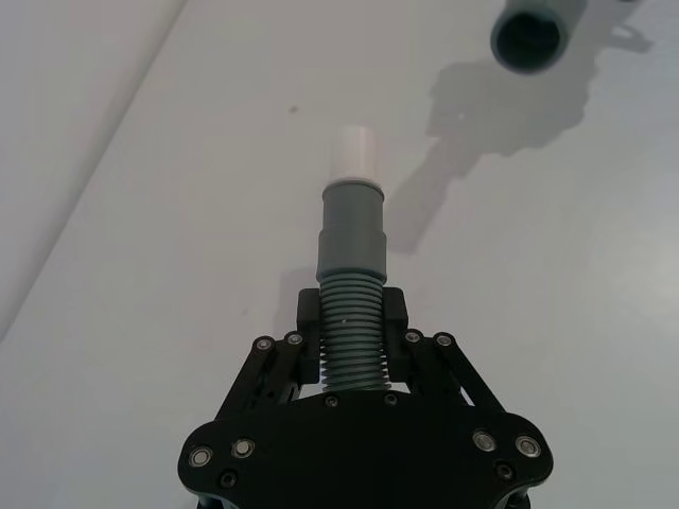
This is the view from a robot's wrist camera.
Between pixel x=608, y=362 and pixel x=494, y=191, which is further from where the shot was taken?
Answer:
pixel x=494, y=191
From the camera's point of view, which is nearer: pixel x=373, y=200 or pixel x=93, y=42?
Answer:
pixel x=373, y=200
What's the distance to pixel x=342, y=249 from the camera position (centimetres)?
Answer:
15.9 cm
Please estimate how far pixel x=93, y=42 lies from pixel x=342, y=249. Measure in centimetres.
Answer:
42.5 cm
Tell me how far into the scene pixel x=361, y=340 sits, measured from the camera. Measure in centimetres.
Answer:
15.0 cm
What's the depth to pixel x=371, y=248 (centimetres)?
Answer:
16.1 cm
